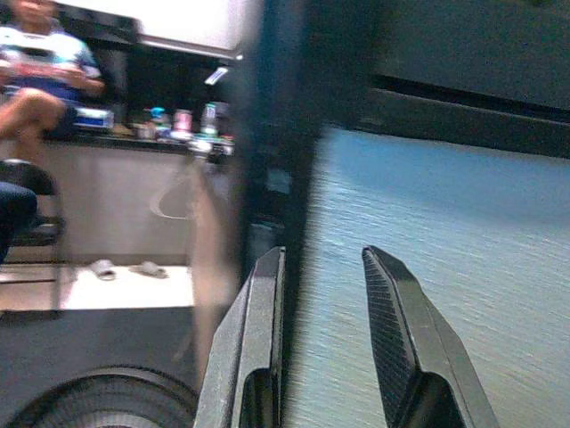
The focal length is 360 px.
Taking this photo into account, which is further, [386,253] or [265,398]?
[386,253]

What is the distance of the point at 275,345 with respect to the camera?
7.2cm

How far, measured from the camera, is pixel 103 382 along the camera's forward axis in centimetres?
52.8

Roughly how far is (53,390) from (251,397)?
590 millimetres

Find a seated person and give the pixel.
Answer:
(36,79)

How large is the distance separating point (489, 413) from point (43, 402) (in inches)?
24.47

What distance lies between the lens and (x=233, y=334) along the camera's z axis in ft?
0.239

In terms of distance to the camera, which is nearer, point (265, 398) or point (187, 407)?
point (265, 398)

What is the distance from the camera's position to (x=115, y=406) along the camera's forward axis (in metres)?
0.521

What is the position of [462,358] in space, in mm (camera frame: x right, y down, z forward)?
(34, 29, 69)

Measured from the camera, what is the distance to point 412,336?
0.073m

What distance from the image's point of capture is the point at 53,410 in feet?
1.657

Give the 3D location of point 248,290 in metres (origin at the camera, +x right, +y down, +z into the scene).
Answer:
(-0.008, 0.019, 0.084)

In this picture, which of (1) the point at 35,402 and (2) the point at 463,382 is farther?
(1) the point at 35,402

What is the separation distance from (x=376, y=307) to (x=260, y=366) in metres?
0.038

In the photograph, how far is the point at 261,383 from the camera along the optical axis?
2.67 inches

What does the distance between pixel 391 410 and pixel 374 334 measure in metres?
0.019

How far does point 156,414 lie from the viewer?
52.4cm
